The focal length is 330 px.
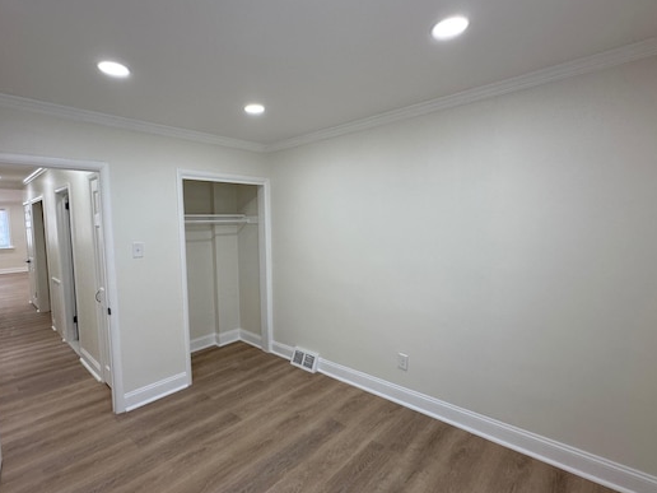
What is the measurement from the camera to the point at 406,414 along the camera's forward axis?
2846mm

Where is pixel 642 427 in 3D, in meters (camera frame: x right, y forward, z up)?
(1.79, 2.08, -1.04)

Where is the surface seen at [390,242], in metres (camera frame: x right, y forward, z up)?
(0.52, 2.98, 0.03)

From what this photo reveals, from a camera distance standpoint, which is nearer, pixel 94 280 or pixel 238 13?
pixel 238 13

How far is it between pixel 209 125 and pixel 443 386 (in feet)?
9.94

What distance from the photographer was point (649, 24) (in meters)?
1.74

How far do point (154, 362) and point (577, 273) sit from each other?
339cm

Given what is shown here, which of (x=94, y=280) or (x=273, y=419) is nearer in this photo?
(x=273, y=419)

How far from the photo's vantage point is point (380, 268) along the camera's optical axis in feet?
10.1

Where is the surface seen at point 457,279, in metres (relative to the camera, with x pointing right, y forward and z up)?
(0.97, 2.64, -0.26)

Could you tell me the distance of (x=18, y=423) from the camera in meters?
2.50

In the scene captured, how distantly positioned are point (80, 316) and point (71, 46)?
344 centimetres

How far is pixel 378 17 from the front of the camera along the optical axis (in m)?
1.49

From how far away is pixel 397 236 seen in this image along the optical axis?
2926mm

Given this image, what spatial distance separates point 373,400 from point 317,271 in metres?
1.35

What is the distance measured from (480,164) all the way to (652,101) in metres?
0.87

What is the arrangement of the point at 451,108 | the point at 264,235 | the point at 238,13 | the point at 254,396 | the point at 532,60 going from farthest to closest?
the point at 264,235 > the point at 254,396 > the point at 451,108 > the point at 532,60 > the point at 238,13

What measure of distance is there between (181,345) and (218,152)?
202 cm

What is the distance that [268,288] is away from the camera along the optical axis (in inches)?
157

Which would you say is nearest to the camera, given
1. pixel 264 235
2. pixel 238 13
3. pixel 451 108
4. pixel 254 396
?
pixel 238 13

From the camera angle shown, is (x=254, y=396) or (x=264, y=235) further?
(x=264, y=235)

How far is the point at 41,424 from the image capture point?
8.17 ft

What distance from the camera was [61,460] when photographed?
2.12m
